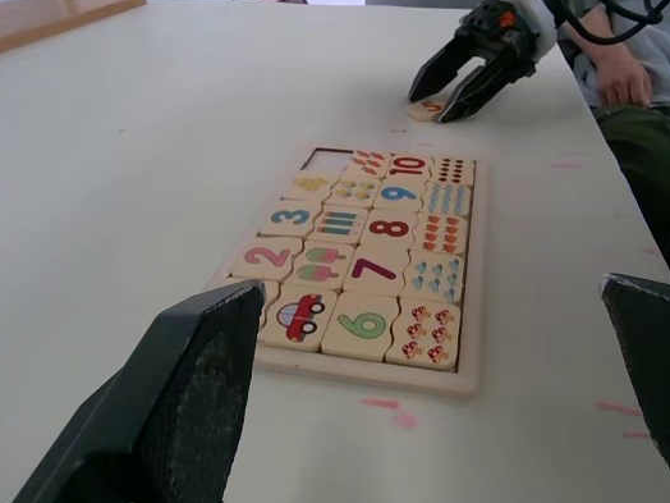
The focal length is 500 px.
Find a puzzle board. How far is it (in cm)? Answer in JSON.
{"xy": [366, 247], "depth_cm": 25.7}
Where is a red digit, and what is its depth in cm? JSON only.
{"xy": [382, 228], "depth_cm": 27.2}
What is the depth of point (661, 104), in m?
0.909
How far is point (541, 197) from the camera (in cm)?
31.1
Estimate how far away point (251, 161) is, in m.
0.343
